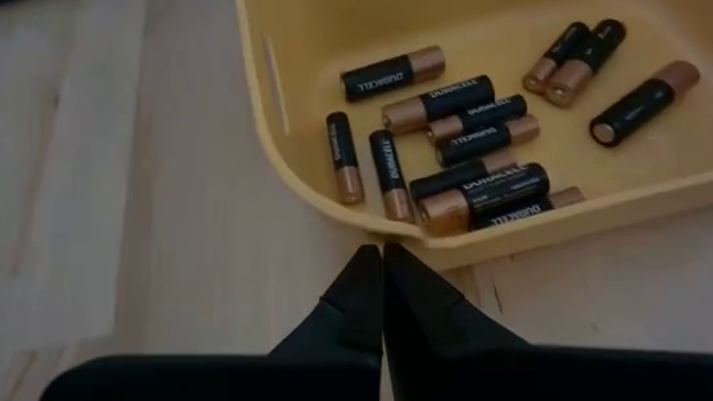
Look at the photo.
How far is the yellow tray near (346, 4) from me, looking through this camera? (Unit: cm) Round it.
20
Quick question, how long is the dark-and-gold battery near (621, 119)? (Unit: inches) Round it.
2
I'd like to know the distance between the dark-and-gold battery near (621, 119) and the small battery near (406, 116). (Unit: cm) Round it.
9
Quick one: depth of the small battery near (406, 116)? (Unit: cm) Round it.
19
